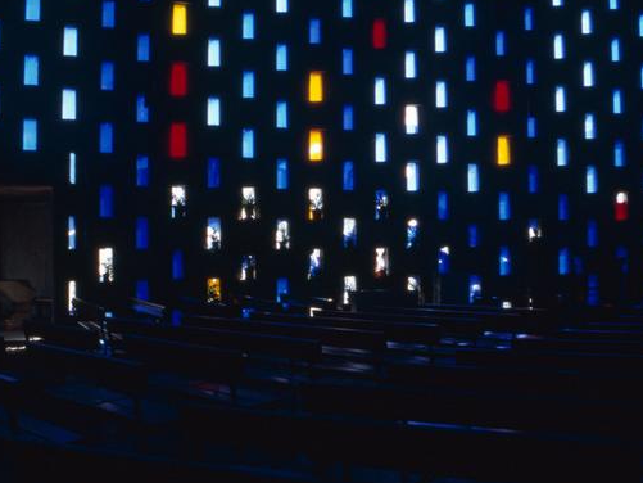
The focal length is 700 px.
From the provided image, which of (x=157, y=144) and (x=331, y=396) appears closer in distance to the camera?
(x=331, y=396)

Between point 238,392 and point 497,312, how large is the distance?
13.3 feet

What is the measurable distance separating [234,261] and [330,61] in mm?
6337

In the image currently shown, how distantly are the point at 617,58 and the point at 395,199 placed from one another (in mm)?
9611

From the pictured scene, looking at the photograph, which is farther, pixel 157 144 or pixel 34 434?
pixel 157 144

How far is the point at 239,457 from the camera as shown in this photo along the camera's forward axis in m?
5.20

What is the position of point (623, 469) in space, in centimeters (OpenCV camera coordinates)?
(109, 83, 257)

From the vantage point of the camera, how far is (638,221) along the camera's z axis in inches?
917

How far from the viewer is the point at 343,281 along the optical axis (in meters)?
19.7

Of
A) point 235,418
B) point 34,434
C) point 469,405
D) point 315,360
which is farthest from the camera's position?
point 315,360

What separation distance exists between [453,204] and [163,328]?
14717 millimetres

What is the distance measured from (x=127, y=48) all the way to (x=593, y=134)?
14899 millimetres

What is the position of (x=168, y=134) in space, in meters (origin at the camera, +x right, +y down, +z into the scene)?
(-3.99, -2.80, 18.10)

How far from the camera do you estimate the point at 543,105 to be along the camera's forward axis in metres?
22.3

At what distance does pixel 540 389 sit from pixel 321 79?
1637cm

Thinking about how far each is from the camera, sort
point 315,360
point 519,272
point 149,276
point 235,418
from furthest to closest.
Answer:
point 519,272 > point 149,276 > point 315,360 > point 235,418

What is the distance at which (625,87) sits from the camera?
76.5 ft

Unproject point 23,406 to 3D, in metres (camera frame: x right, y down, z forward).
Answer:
(-2.61, 1.44, 6.11)

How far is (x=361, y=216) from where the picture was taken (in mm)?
19944

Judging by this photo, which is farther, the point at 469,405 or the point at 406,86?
the point at 406,86

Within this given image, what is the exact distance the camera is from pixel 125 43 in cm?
1769

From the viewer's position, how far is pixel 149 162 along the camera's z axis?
17.9 metres

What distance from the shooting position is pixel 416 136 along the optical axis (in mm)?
20660
